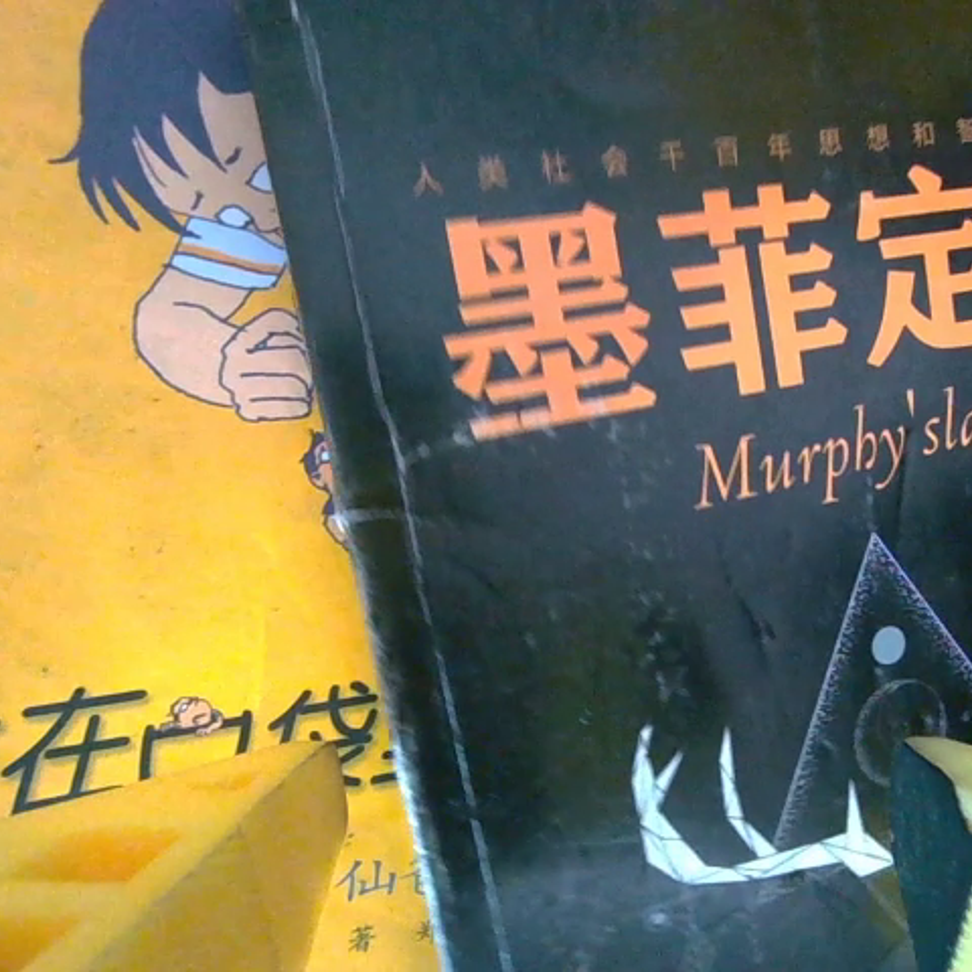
Relative to the gripper's current aim, how far over and up or down is the black book at (758, 339)?
1: 2 cm right; 4 cm down
2: 2 cm right; 4 cm up
2
Before approaching the yellow cartoon book at (158, 616), how far must I move horizontally and vertically to be lined up?
1: 6 cm right; 1 cm up
2: 6 cm left; 1 cm up
2
Along the direction of approach, how far does the black book at (758, 339) lie ahead of the tips in cm?
4 cm
